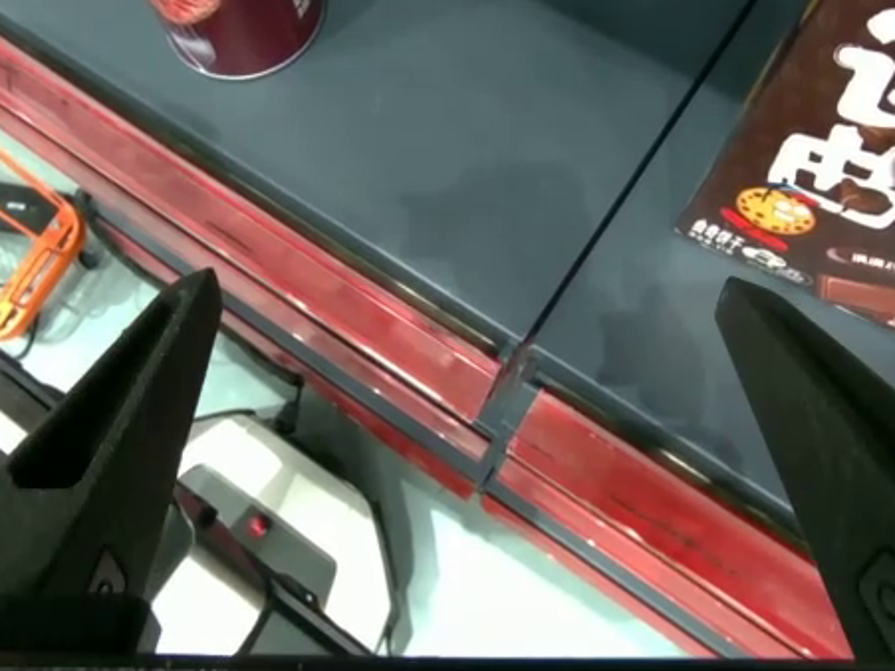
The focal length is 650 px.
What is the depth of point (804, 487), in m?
0.096
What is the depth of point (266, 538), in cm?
89.1
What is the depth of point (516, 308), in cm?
23.3
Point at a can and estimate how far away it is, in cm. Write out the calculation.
Location: (239, 4)
Opposite edges: (161, 17), (322, 17)
Size in pixels = 322 - 161 = 161 px
True size ≈ 6.1 cm
Distance from the camera = focal length * true size / size in pixels = 650 * 6.1 / 161 = 24.6 cm
